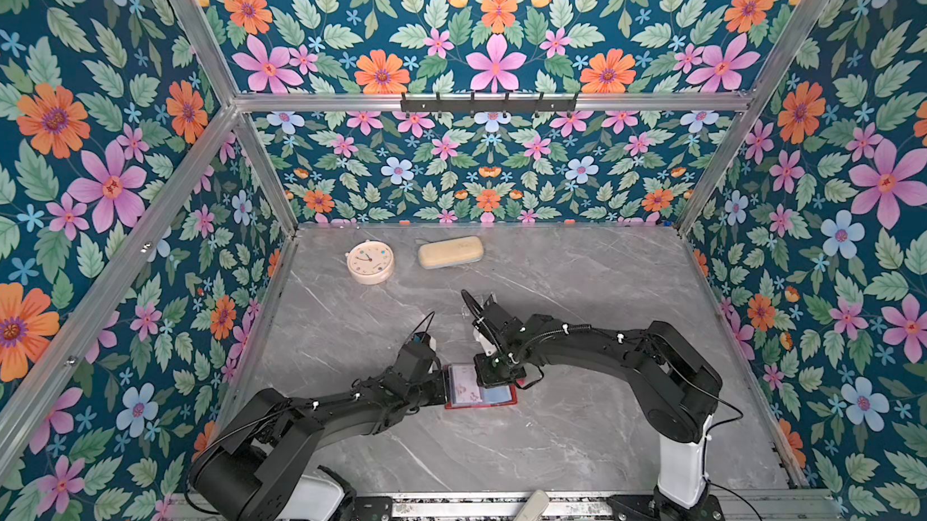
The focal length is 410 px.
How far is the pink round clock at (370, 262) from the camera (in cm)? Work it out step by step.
True size ≈ 12.8 cm
Endpoints: (347, 262), (393, 262)
Size in the image = 393 − 347 = 46 px
Distance from the camera = focal length × true size / size in the image = 410 × 12.8 / 46 = 114.1 cm
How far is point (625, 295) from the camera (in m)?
1.077
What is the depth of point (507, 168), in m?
1.117
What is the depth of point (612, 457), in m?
0.829
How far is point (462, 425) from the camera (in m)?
0.870
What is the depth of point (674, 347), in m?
0.527
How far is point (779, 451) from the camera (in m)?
0.867
